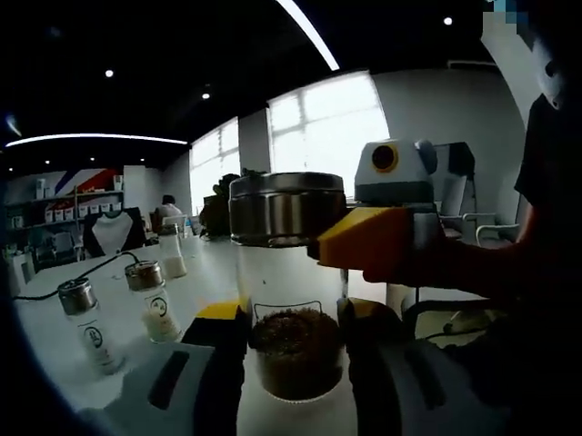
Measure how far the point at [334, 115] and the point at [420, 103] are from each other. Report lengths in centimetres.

about 119.9 centimetres

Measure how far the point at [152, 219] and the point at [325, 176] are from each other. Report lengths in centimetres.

about 321.6 centimetres

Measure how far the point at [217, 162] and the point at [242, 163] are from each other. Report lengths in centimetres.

about 75.1 centimetres

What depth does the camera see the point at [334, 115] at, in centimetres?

about 229.1 centimetres

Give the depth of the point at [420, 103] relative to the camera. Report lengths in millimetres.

about 1690 millimetres

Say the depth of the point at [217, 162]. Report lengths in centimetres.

about 338.6 centimetres

